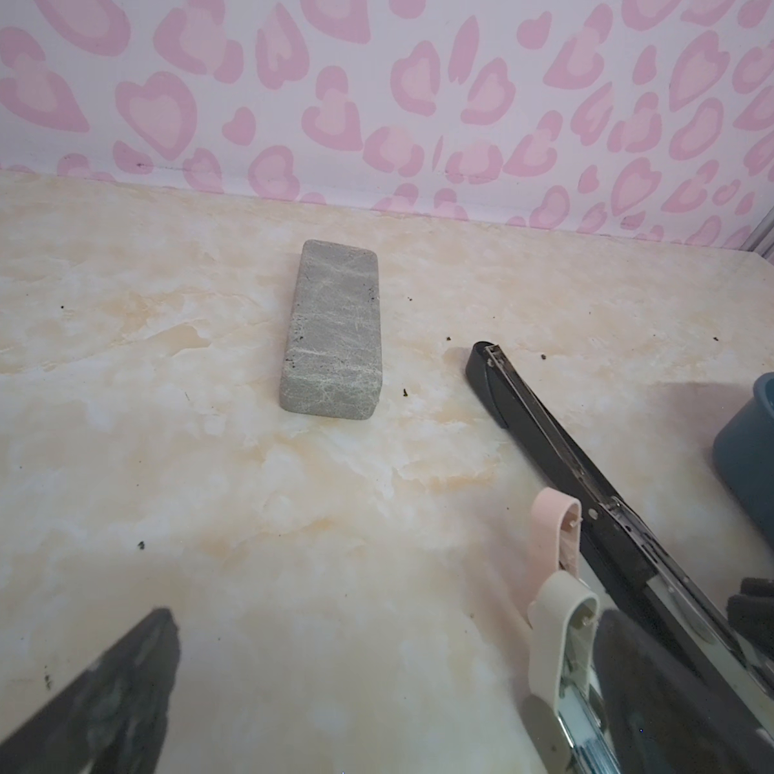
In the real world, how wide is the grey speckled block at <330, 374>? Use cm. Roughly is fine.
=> approx. 6 centimetres
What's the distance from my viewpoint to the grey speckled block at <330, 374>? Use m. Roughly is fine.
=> approx. 0.28 metres
